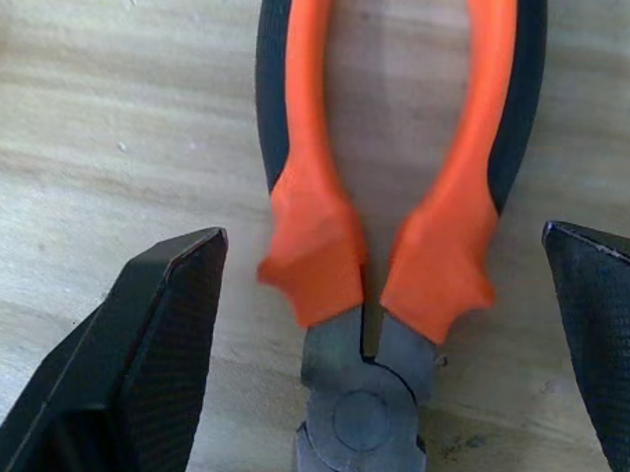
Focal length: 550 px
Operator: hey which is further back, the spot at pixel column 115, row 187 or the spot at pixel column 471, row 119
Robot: The spot at pixel column 115, row 187
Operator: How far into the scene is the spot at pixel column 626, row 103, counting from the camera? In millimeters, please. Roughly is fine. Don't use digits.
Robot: One hundred nine millimetres
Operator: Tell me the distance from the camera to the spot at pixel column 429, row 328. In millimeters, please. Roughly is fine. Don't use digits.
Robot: Ninety-two millimetres
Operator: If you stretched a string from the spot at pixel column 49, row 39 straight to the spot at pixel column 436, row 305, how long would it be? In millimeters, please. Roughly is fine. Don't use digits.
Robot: One hundred eight millimetres
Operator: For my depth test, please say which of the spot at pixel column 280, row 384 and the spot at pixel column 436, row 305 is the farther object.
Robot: The spot at pixel column 280, row 384
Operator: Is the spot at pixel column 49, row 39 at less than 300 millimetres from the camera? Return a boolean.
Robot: True
